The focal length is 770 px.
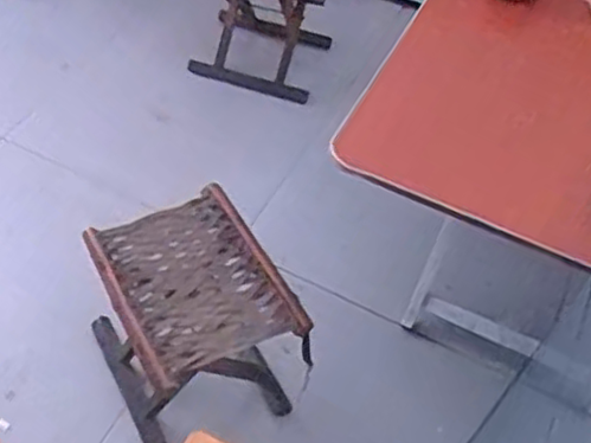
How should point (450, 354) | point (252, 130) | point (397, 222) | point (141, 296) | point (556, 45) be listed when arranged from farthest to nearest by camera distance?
point (252, 130), point (397, 222), point (450, 354), point (556, 45), point (141, 296)

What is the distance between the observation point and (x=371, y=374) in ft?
4.916

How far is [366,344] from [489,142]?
47.5 centimetres

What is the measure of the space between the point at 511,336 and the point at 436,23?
60.3 cm

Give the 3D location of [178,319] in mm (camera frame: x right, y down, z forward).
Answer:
(-170, 141, 1108)

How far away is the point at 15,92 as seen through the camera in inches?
77.36

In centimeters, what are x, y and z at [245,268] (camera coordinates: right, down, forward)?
(-7.6, 7.1, 117.0)

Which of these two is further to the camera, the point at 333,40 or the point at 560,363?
the point at 333,40

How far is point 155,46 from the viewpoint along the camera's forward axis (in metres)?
1.996

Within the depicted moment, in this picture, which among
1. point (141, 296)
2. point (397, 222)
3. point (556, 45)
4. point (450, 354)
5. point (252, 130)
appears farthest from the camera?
point (252, 130)

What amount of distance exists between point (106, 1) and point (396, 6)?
2.548 ft

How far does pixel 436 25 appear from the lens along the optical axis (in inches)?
60.18

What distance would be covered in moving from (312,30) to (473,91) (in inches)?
22.41

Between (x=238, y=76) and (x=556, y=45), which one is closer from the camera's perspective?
(x=556, y=45)

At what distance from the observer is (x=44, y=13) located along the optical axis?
79.60 inches

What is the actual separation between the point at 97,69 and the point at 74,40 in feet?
0.360

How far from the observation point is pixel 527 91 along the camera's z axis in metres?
1.443

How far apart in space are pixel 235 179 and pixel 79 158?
40.6 cm

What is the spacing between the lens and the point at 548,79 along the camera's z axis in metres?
1.381

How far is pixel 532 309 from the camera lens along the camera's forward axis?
1437 millimetres

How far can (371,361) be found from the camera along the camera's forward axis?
1.502 metres

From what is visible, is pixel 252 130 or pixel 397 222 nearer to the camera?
pixel 397 222

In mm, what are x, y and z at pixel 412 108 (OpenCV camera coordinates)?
(250, -246, 1711)
